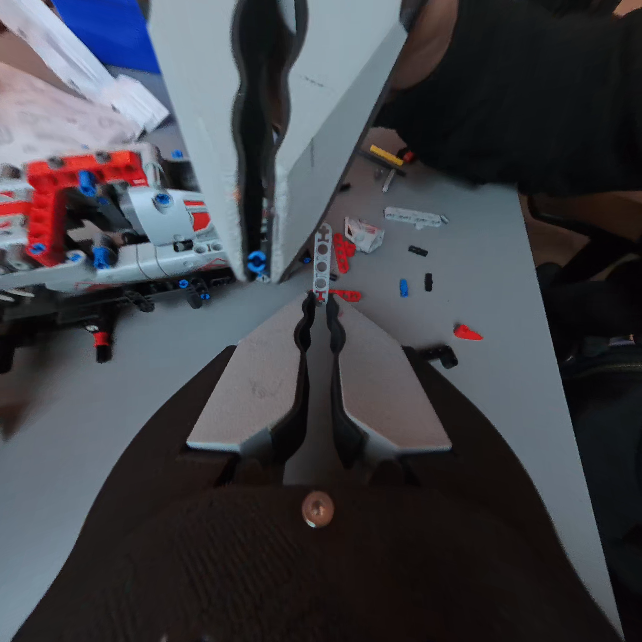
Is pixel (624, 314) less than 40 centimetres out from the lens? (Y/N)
Y.
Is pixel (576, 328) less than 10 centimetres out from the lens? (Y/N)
N.
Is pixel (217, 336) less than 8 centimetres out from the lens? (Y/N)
N.
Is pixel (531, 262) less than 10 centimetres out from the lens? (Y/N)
N.
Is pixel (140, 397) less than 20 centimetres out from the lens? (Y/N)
Y.
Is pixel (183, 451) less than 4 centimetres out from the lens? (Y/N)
N.
